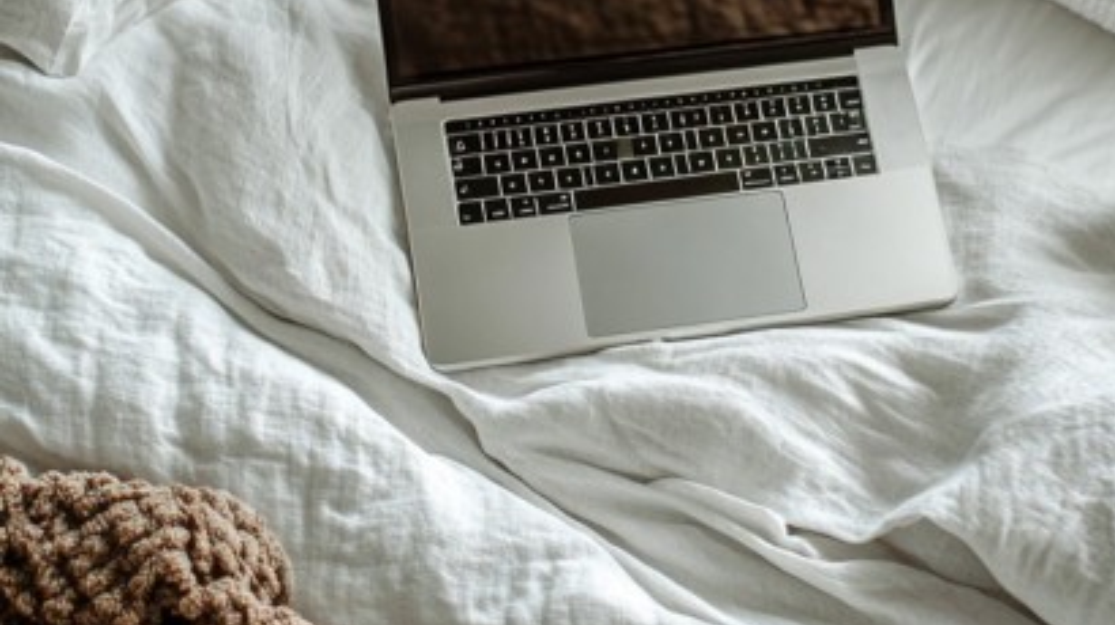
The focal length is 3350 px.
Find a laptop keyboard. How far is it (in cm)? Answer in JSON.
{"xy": [659, 148], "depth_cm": 223.5}
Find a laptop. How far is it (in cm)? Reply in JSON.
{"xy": [648, 74], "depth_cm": 224.9}
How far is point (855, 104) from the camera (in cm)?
224.2
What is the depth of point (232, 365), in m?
2.07
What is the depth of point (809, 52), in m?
2.25
